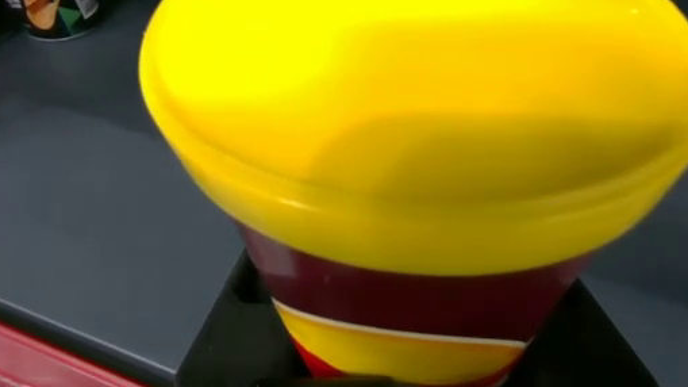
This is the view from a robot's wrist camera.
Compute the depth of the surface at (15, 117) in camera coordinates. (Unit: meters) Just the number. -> 0.329
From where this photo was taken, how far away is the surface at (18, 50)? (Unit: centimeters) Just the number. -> 37.6
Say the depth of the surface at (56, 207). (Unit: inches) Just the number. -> 11.0
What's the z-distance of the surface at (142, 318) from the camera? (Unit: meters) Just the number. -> 0.237
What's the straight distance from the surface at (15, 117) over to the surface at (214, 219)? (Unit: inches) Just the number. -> 7.2
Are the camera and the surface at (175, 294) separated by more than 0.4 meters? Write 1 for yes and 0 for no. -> 0
